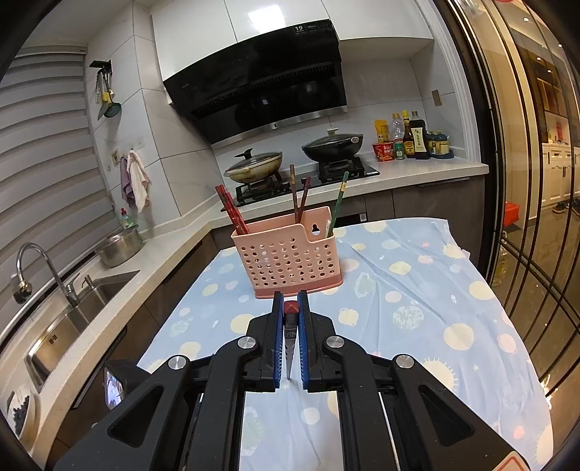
Operator: Where along the depth axis is the steel pot seen at (120,246), counting from the camera? Roughly is fine.
Robot: about 79 cm
Operator: Find the distance between the spot at (224,236) and the camera. Roughly is fine.
Robot: about 99 cm
Operator: So how much further back is the pink perforated utensil holder seen at (290,254) than the dark red chopstick seen at (290,337), then? Roughly is fine.
Robot: about 29 cm
Operator: Let me know the depth of the spot at (395,212). Roughly is fine.
Robot: about 86 cm
